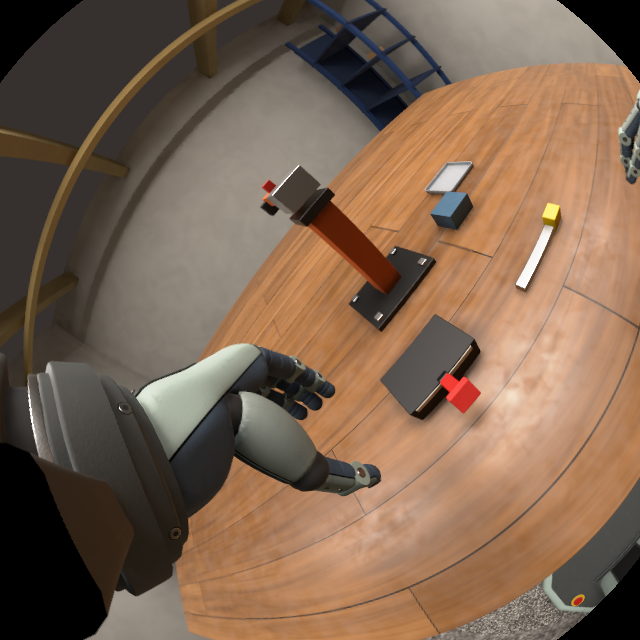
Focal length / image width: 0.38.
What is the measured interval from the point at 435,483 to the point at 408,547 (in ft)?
0.333

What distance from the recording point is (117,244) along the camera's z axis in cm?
240.8

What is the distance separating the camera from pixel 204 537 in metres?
0.489

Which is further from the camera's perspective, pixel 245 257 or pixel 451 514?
pixel 245 257

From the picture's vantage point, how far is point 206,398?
0.210 feet

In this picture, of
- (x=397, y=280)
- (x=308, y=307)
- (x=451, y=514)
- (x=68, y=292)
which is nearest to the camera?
(x=451, y=514)

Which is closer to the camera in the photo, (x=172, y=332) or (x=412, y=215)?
(x=412, y=215)

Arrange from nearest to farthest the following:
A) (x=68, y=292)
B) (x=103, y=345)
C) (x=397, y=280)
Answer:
(x=397, y=280) < (x=68, y=292) < (x=103, y=345)

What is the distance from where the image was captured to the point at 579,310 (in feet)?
0.601

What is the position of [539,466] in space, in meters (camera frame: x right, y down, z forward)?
(0.247, 0.165, 0.152)

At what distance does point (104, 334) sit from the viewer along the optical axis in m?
2.792

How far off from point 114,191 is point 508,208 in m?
3.932

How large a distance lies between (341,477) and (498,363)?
11.34 inches

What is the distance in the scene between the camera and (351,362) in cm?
47.0

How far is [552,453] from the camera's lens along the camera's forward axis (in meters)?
0.147

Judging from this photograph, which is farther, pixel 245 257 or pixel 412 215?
pixel 245 257

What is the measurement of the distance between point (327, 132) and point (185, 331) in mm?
3705

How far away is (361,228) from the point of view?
2.358 ft

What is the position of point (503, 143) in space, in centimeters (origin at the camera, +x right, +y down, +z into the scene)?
(51.0, -49.0, 39.6)

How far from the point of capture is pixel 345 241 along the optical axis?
388 mm

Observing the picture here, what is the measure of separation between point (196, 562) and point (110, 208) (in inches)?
150.52

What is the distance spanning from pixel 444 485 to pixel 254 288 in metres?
1.212

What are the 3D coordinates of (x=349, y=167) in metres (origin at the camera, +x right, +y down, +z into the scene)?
(0.175, -0.902, 1.216)
